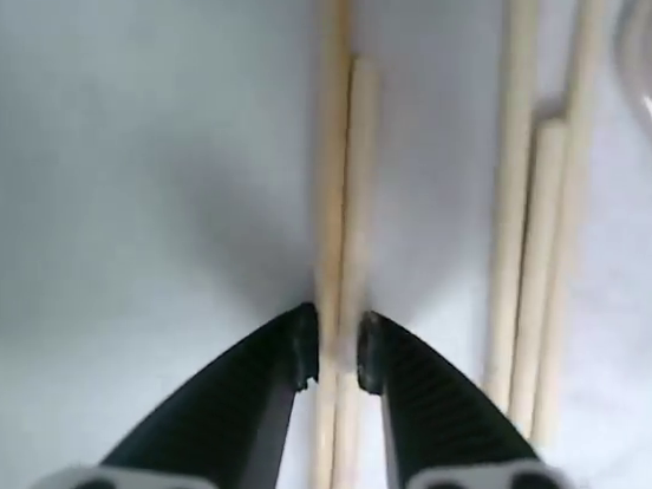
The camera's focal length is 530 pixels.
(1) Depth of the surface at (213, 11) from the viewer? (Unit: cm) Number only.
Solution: 11.6
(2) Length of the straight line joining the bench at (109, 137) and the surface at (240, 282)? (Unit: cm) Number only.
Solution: 4.6
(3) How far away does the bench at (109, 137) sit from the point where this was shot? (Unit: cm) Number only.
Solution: 12.6
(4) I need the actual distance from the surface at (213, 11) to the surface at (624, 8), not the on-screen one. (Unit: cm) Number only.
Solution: 8.9
